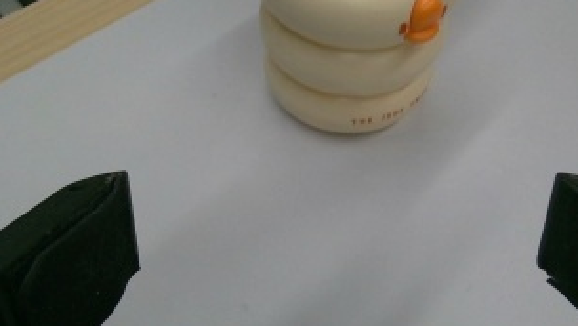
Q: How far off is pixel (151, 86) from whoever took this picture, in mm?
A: Approx. 284mm
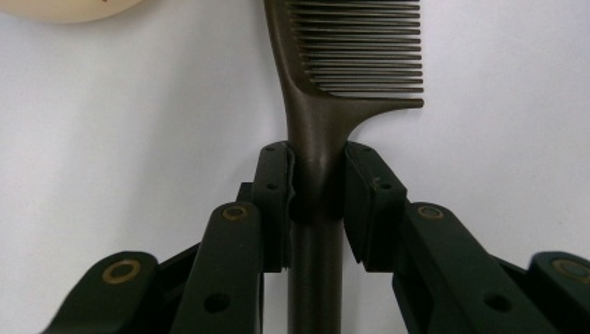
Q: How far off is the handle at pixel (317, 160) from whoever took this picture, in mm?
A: Approx. 90mm
